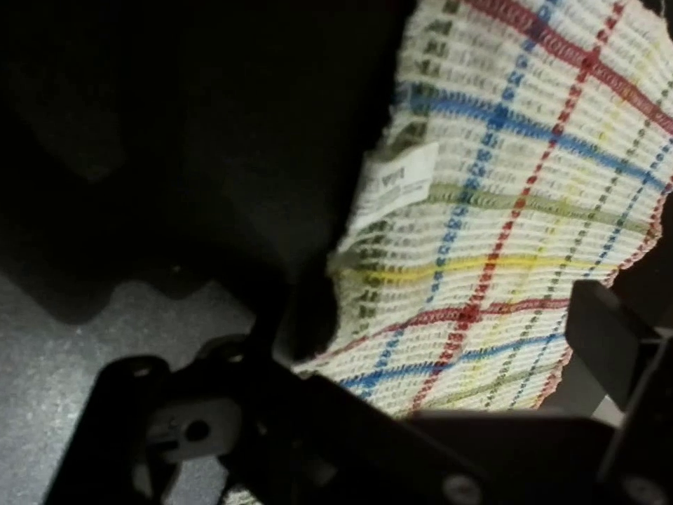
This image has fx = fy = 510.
which is nearer, the small white label seen at (401, 178) or the spot at pixel (620, 229)
Use a full sentence.
=> Looking at the small white label seen at (401, 178) and the spot at pixel (620, 229), the camera sits closer to the small white label seen at (401, 178).
which is nearer, the spot at pixel (45, 96) or the spot at pixel (546, 280)
Use a full sentence.
=> Looking at the spot at pixel (45, 96) and the spot at pixel (546, 280), the camera sits closer to the spot at pixel (45, 96).
which is nearer, the spot at pixel (8, 470) or the spot at pixel (487, 88)
Use a full sentence.
=> Looking at the spot at pixel (8, 470) and the spot at pixel (487, 88), the camera sits closer to the spot at pixel (8, 470).
which is nearer, the spot at pixel (439, 167) or the spot at pixel (46, 101)
Use a full sentence.
=> Looking at the spot at pixel (439, 167) and the spot at pixel (46, 101), the camera sits closer to the spot at pixel (46, 101).
Now find how far the spot at pixel (45, 96) is from the small white label seen at (401, 178). Report lengths in cm. Use a full sentence.
=> The distance from the small white label seen at (401, 178) to the spot at pixel (45, 96) is 9.7 cm.
What's the straight distance from the spot at pixel (8, 470) over to the spot at pixel (487, 88)? Report lengths in cm. Use a full sentence.
=> The distance separating the spot at pixel (8, 470) and the spot at pixel (487, 88) is roughly 17.0 cm.
